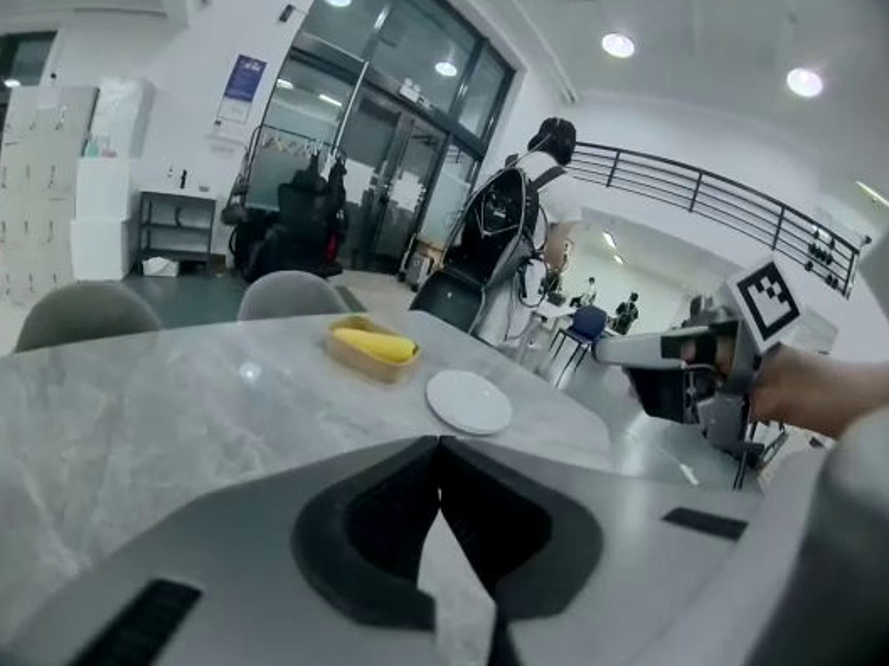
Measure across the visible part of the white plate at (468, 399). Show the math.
Physical span ≈ 16.8 cm
Edges: (426, 382), (509, 424)
Span in the image = sqrt((509 - 426)^2 + (424 - 382)^2) = 93 px
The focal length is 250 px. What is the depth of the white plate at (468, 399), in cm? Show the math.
Distance = focal length * physical span / span in the image = 250 * 16.8 / 93 = 45.2 cm
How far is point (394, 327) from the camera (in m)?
0.655
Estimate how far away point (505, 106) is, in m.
3.770
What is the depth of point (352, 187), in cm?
332.4
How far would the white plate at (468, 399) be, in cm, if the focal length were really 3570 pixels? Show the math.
Distance = focal length * physical span / span in the image = 3570 * 16.8 / 93 = 644.9 cm
